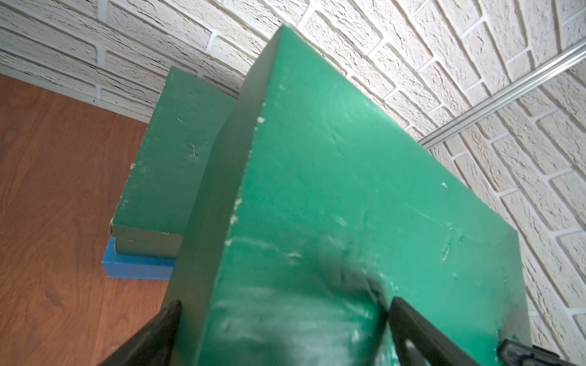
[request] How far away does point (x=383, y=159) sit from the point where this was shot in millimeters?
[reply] 115 millimeters.
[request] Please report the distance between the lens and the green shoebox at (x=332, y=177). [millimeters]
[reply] 93 millimeters.
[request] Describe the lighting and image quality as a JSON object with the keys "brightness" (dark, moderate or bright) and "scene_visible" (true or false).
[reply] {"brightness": "moderate", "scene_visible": true}
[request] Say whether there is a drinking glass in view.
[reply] No, there isn't.
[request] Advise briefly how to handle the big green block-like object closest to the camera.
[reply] Grip it firmly; avoid scraping its worn edges.
